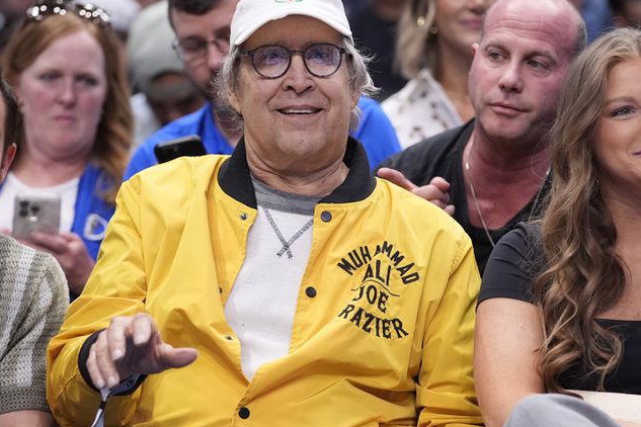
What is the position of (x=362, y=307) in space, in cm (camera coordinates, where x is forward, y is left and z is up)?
(654, -10, -23)

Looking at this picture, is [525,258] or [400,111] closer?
[525,258]

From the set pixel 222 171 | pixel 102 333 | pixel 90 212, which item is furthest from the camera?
pixel 90 212

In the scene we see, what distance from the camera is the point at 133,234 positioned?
6702 mm

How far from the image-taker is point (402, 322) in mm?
6600

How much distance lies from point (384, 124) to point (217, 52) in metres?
0.71

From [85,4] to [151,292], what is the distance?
3852 millimetres

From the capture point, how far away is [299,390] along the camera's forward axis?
6464 mm

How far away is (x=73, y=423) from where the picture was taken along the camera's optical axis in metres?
6.49

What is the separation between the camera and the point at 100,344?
5846 millimetres

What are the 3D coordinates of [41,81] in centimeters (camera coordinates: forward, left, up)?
(983, 105, 50)

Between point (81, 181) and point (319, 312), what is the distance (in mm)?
3335

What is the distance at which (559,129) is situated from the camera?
280 inches

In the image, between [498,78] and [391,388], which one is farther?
[498,78]

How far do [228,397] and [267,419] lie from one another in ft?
0.40

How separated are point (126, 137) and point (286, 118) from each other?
323 cm

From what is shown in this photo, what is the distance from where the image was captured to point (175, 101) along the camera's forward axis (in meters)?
11.3

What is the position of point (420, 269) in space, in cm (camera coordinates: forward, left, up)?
(667, -26, -14)

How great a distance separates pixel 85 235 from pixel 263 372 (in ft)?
10.1

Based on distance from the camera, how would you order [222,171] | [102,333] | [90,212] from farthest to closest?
[90,212]
[222,171]
[102,333]

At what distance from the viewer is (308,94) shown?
6.85 metres

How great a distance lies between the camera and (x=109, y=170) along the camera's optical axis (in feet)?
32.2
